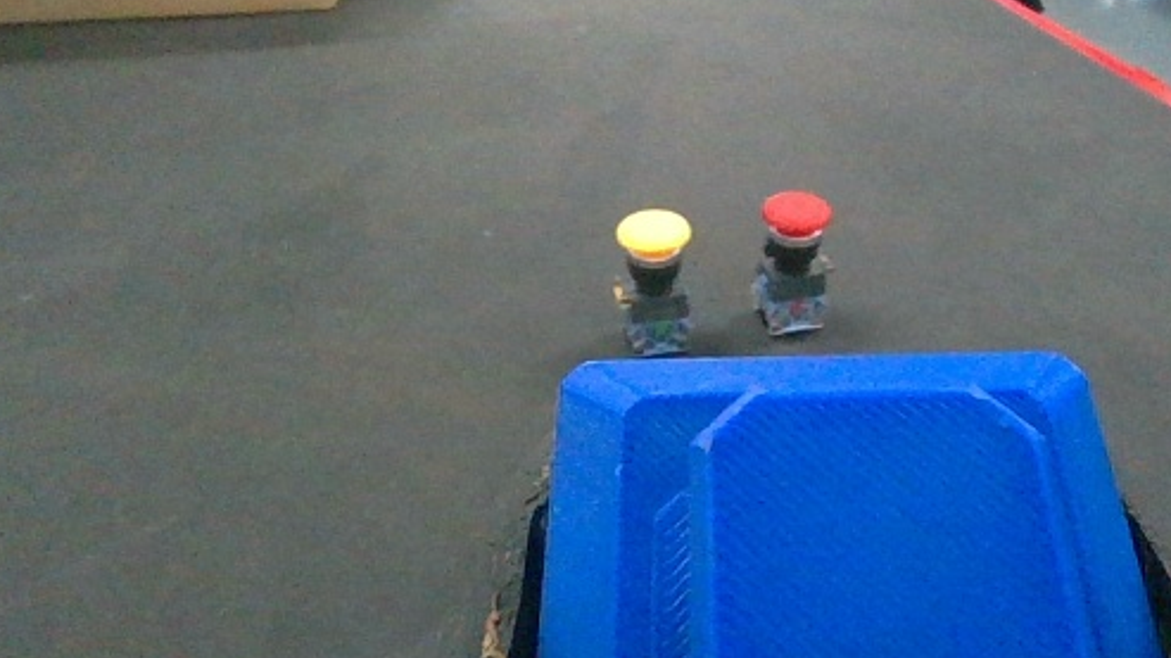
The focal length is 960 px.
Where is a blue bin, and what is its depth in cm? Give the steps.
Position in the image: (846, 573)
Edges: (545, 576), (1138, 576)
Size in pixels = 1138 − 545 = 593 px
Physical size ≈ 4.5 cm
Depth = focal length × physical size / size in pixels = 960 × 4.5 / 593 = 7.3 cm
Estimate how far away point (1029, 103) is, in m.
0.888
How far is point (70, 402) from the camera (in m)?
0.510
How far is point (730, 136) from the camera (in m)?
0.816
